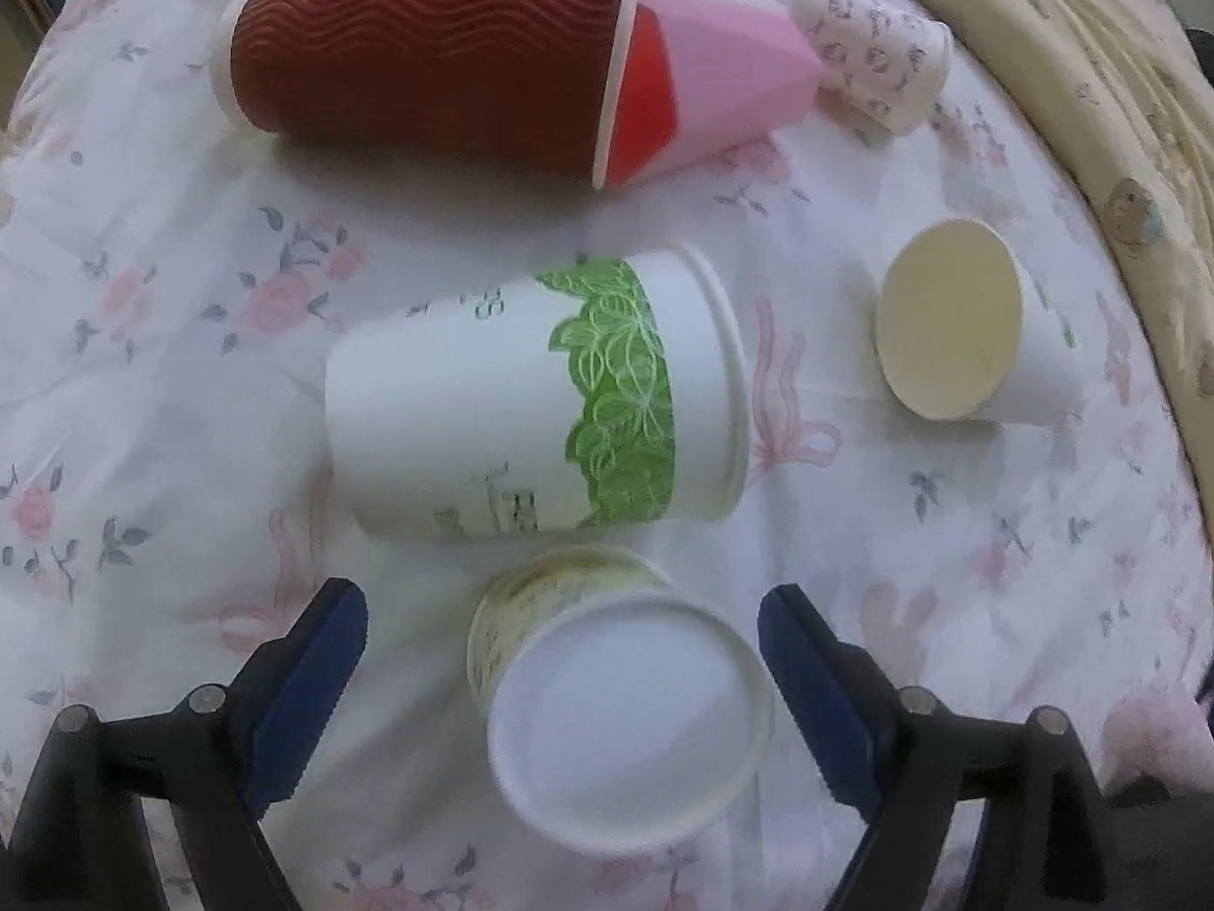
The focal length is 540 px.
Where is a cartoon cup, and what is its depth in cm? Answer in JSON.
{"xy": [627, 707], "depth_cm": 8.8}
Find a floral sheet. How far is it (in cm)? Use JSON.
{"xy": [143, 518], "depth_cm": 13.3}
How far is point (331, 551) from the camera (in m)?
0.144
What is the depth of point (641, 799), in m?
0.084
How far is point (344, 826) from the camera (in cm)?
12.8
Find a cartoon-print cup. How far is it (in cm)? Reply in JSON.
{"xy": [579, 396], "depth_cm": 10.0}
